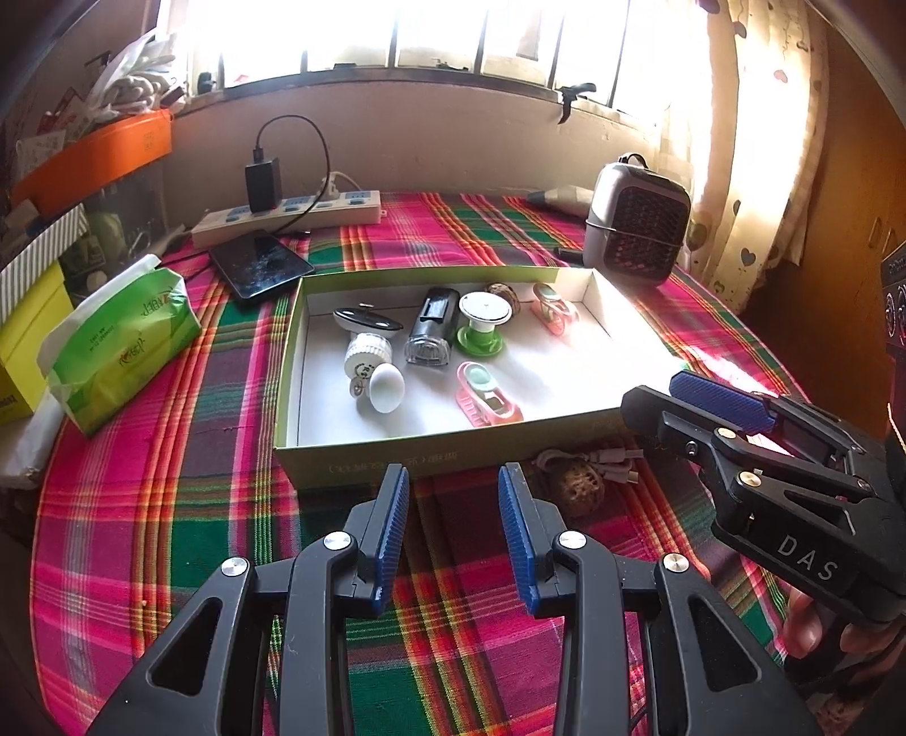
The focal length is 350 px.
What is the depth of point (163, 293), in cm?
18.9
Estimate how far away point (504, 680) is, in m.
0.104
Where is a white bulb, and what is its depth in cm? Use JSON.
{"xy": [385, 386], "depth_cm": 17.9}
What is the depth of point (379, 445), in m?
0.139
